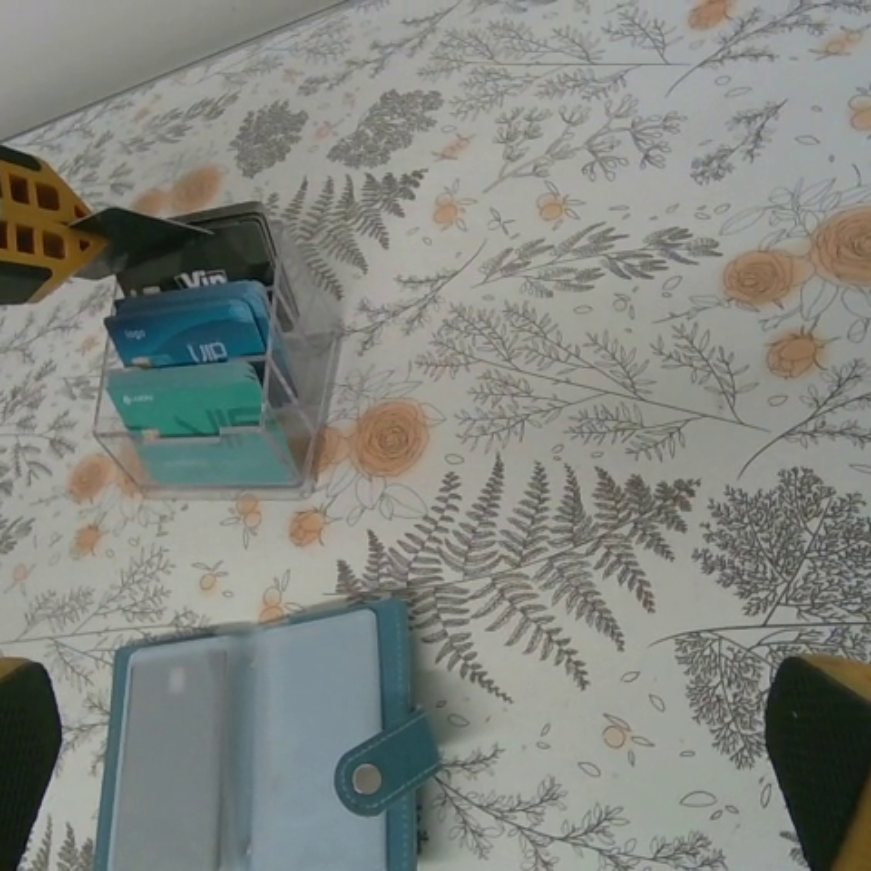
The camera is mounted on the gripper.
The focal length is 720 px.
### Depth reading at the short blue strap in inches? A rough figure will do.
10 in

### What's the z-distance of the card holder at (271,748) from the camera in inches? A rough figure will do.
12 in

